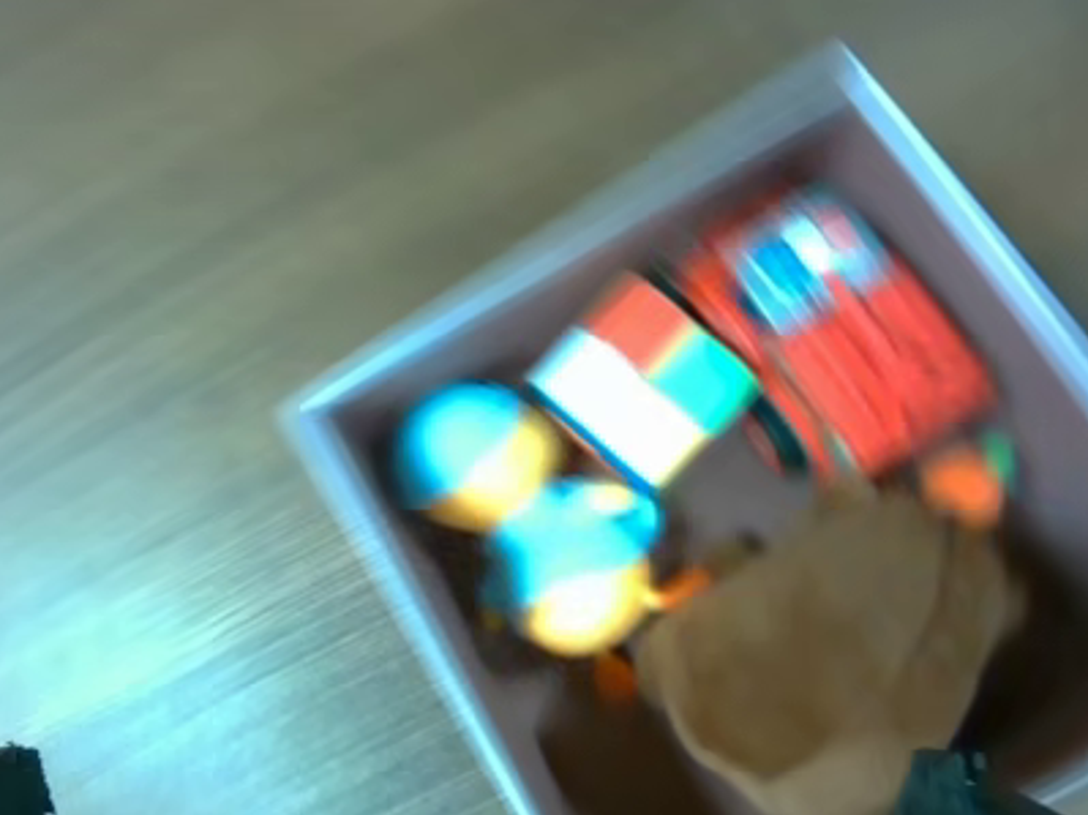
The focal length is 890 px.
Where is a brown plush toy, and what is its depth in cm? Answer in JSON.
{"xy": [811, 669], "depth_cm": 24.9}
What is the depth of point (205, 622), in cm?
35.2
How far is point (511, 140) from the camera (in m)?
0.360
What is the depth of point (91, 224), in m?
0.385
